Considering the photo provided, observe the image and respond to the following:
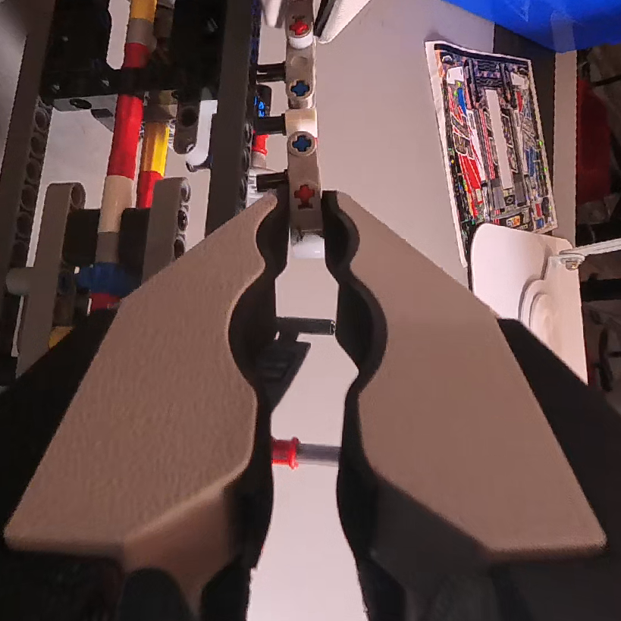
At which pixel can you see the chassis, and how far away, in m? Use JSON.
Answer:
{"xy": [136, 93], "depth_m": 0.164}

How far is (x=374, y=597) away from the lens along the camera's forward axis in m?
0.33

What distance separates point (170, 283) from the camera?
101 mm

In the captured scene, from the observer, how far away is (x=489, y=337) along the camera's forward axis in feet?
0.30

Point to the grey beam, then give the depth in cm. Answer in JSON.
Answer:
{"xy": [301, 125], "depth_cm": 14.9}

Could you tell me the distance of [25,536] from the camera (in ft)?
0.22
